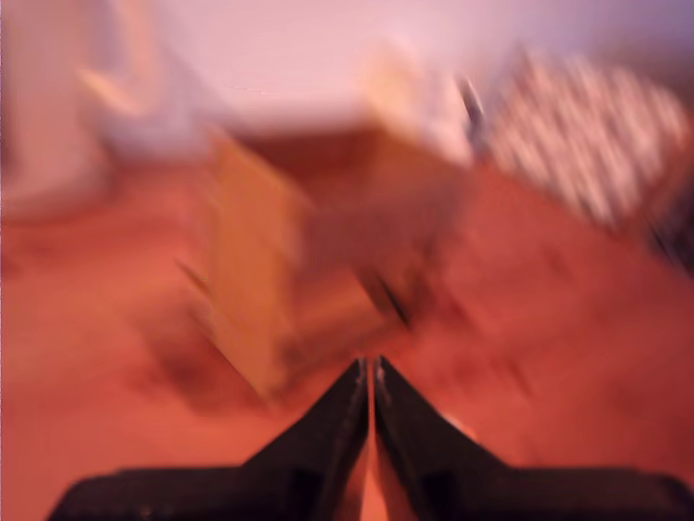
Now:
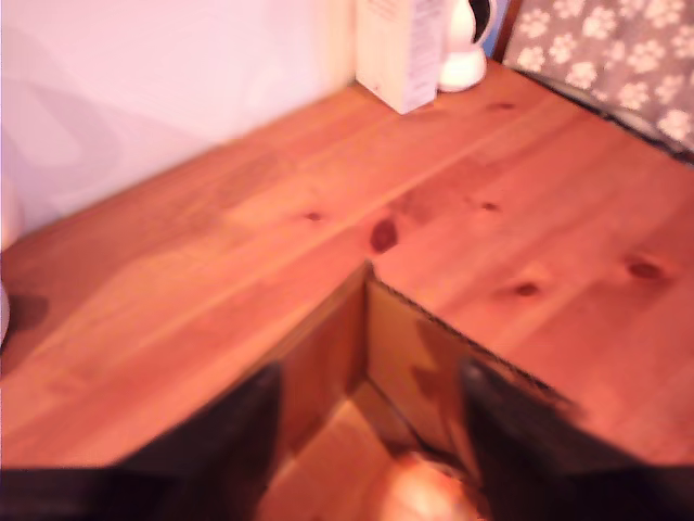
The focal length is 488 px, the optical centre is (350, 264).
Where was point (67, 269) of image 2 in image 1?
[134, 167]
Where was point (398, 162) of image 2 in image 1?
hidden
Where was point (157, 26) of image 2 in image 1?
[252, 32]
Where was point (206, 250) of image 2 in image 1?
hidden
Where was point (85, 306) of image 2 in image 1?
[142, 186]
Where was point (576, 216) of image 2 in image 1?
[511, 219]
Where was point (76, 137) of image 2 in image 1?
[173, 86]
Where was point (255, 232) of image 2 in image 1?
hidden
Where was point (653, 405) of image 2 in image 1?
[543, 312]
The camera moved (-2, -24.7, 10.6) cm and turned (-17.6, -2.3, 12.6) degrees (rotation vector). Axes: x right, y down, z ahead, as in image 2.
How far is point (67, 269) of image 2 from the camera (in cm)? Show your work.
Same point in image 1: (134, 167)
Lens distortion: small
With the camera's turn undone = (134, 167) rotated by (17.6, 2.3, -12.6) degrees = (102, 55)
Shift in y = 55 - 269 = -214 px
Pixels from centre = 55 - 264 = -209 px
Depth = (focal length * move down - pixels from centre * move ahead) / shift = (488 * (-24.7) - (-209) * 10.6) / (-214) = (-12053.6 - (-2215.4)) / (-214) = -9838.2 / (-214) = 46.0 cm
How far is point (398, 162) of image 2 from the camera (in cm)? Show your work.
Same point in image 1: hidden, so can't triangulate
Estimated depth ~ 52.8 cm
